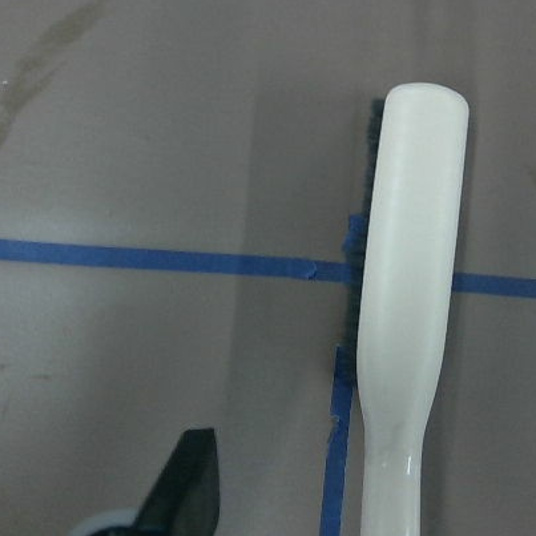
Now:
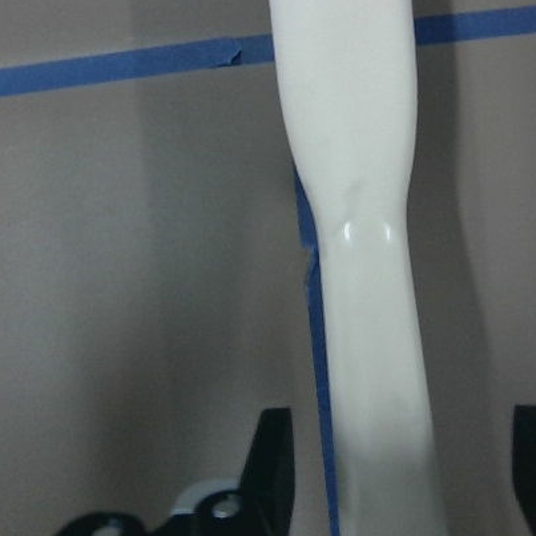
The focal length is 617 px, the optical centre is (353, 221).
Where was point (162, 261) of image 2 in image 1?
[231, 409]
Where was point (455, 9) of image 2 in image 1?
[465, 270]
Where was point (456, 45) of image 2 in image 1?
[461, 294]
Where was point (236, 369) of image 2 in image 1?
[268, 494]
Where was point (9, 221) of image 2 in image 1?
[125, 361]
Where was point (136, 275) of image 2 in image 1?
[210, 416]
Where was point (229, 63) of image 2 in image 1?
[307, 277]
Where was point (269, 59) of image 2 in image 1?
[334, 279]
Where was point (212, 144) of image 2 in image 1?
[283, 331]
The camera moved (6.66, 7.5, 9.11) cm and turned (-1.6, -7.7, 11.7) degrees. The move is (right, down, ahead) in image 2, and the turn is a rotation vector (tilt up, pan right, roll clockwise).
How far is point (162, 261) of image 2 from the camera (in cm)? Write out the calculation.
Match in image 1: (231, 409)
Lens distortion: small
With the camera's turn undone = (231, 409) rotated by (1.6, 7.7, -11.7) degrees = (353, 400)
Parallax in x = 353 - 162 = 191 px
Pixels from centre = 353 - 353 = 0 px
Depth = (focal length * move right - pixels from centre * move ahead) / parallax = (617 * 6.66 - 0 * 9.11) / 191 = (4109.22 - 0) / 191 = 4109.22 / 191 = 21.5 cm
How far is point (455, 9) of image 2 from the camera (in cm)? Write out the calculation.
Match in image 1: (465, 270)
Lens distortion: small
With the camera's turn undone = (465, 270) rotated by (1.6, 7.7, -11.7) degrees = (559, 221)
Parallax in y = 221 - 9 = 212 px
Pixels from centre = 221 - 221 = 0 px
Depth = (focal length * move down - pixels from centre * move ahead) / parallax = (617 * 7.5 - 0 * 9.11) / 212 = (4627.5 - 0) / 212 = 4627.5 / 212 = 21.8 cm
